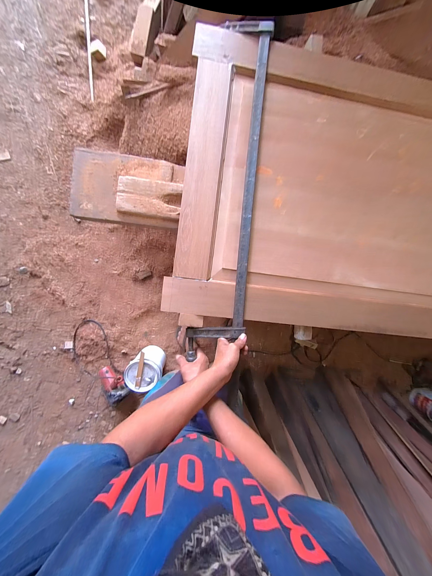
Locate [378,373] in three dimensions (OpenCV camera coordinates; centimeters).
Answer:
(122.0, 64.1, 152.9)

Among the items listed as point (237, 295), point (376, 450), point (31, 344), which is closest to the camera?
point (237, 295)

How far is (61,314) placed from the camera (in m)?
1.245

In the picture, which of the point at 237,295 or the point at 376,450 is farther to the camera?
the point at 376,450

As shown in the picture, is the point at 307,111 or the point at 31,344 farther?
the point at 31,344

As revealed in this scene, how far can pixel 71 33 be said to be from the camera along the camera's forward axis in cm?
110.9

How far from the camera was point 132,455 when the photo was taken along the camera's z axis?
0.332 m

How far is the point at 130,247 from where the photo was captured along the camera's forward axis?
1.228 m

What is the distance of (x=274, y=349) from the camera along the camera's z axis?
141.8 cm

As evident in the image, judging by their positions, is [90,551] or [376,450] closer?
[90,551]

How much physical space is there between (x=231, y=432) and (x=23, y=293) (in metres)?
1.435

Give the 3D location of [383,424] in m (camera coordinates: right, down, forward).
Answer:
(1.072, 0.876, 1.304)

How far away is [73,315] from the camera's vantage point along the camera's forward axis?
124.5cm

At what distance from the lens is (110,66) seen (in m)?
1.118

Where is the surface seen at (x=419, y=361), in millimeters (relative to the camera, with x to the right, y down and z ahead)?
(1497, 546, 1502)

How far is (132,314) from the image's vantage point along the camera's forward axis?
126.0 centimetres

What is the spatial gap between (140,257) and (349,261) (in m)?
1.063

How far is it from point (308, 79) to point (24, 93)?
4.933 ft

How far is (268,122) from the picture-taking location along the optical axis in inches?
23.30

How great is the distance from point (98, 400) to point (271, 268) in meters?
1.381

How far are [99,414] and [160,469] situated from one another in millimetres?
1350

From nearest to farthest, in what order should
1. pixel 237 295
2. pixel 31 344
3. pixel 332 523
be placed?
1. pixel 332 523
2. pixel 237 295
3. pixel 31 344

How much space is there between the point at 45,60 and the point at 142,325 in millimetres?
1560
